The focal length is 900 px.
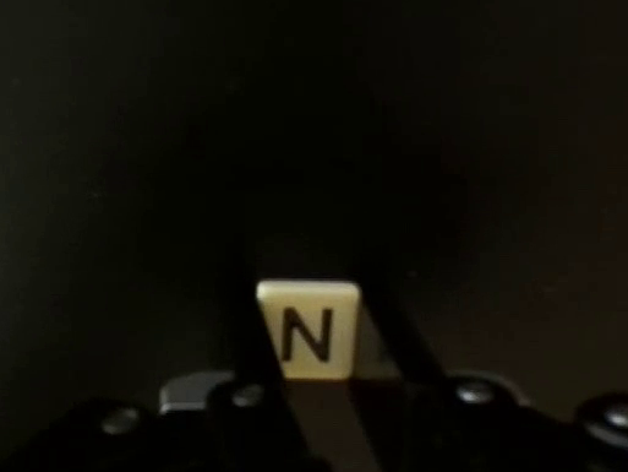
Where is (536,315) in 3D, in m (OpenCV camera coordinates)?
(0.041, 0.015, 0.179)

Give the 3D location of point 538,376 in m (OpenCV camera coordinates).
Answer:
(0.042, 0.027, 0.184)

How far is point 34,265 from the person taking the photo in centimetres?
16.4

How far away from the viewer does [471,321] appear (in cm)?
17.8

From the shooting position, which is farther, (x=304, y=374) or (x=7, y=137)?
(x=304, y=374)

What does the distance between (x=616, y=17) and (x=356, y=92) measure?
0.142 feet

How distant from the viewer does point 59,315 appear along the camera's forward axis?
0.553 feet

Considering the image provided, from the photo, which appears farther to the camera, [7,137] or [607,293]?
[607,293]

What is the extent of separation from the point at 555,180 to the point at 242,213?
0.055 meters

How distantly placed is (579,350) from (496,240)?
0.094ft

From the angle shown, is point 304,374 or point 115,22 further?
point 304,374

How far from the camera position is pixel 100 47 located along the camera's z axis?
5.98 inches

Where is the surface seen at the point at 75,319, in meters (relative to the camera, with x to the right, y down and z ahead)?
(-0.046, 0.016, 0.169)

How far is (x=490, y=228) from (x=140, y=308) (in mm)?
66

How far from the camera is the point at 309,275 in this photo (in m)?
0.171

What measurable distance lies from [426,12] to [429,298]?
53mm

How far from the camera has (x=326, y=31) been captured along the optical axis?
0.156 m

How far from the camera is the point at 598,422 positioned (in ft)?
0.422

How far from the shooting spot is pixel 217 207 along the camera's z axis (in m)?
0.165

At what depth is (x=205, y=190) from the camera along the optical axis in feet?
0.535

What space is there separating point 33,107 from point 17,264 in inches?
1.21
